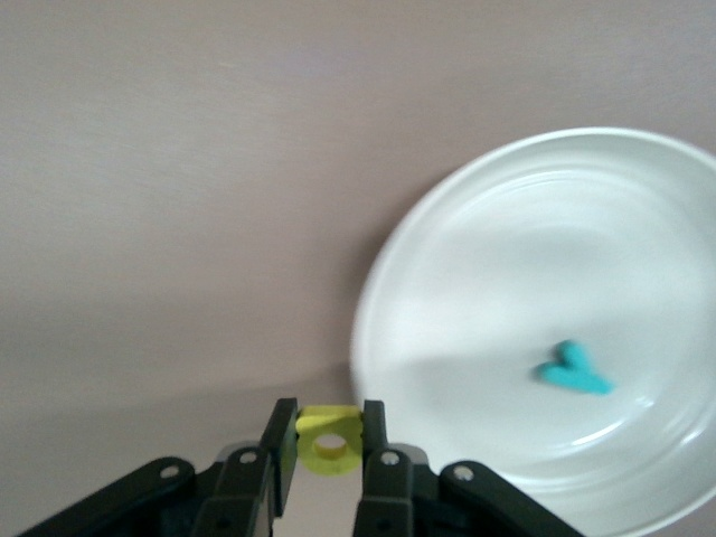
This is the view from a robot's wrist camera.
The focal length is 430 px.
pixel column 187, row 410 distance to camera = 22.4 cm
pixel column 75, row 129 camera distance = 20.1 cm
depth reading for pixel column 76, row 56 = 19.6 cm
spatial distance pixel column 76, row 56 to pixel column 187, row 410 = 17.7 cm
pixel column 646, row 100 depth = 19.9 cm
